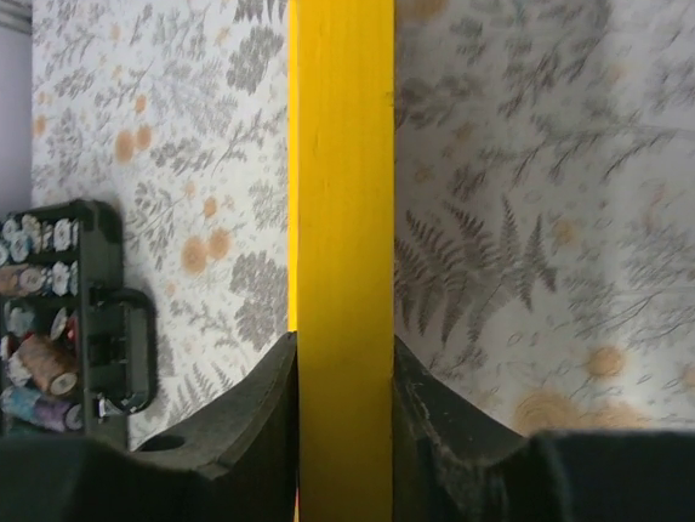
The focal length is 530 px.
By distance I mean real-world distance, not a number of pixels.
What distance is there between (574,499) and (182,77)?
1.917ft

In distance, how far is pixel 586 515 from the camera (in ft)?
0.10

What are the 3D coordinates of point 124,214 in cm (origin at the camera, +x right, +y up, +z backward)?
(-26.0, 5.4, -61.0)

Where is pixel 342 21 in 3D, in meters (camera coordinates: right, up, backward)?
(-0.001, 0.048, -0.105)

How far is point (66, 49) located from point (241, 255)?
0.43 m

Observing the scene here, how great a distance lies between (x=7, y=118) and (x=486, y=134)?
0.74m

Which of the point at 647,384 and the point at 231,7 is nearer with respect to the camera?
the point at 647,384

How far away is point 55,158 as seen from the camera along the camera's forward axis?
71.2cm

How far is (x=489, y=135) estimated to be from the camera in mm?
352

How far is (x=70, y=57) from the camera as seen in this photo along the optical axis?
2.256 ft

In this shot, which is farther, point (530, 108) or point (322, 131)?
point (530, 108)

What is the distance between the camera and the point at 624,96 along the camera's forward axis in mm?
304

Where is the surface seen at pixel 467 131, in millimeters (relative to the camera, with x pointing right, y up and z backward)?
(82, 88, -360)

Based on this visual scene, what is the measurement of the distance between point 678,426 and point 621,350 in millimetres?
49

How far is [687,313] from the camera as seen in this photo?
0.931ft

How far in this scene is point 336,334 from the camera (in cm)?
10.6

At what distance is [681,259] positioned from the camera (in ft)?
0.94

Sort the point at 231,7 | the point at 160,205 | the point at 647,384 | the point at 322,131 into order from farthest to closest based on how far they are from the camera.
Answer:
the point at 160,205 > the point at 231,7 > the point at 647,384 > the point at 322,131

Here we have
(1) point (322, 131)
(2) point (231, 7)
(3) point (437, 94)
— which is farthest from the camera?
(2) point (231, 7)

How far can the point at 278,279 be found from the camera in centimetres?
46.4

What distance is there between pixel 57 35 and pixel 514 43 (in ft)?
2.10

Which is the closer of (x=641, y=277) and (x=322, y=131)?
(x=322, y=131)

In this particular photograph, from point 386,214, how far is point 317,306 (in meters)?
0.02
